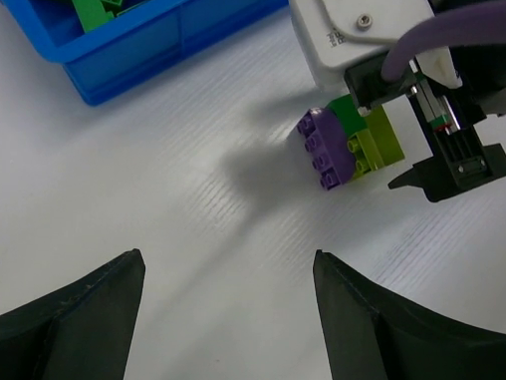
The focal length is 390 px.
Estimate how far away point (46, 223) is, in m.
0.292
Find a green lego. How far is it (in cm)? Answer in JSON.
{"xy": [89, 7], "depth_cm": 27.7}
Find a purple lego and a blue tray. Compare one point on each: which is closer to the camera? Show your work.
Purple lego: pixel (319, 127), depth ≈ 29.6 cm
Blue tray: pixel (186, 17), depth ≈ 26.8 cm
Comparison: 26.8 < 29.6
Answer: blue tray
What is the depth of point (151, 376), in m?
0.290
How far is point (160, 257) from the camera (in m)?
0.300
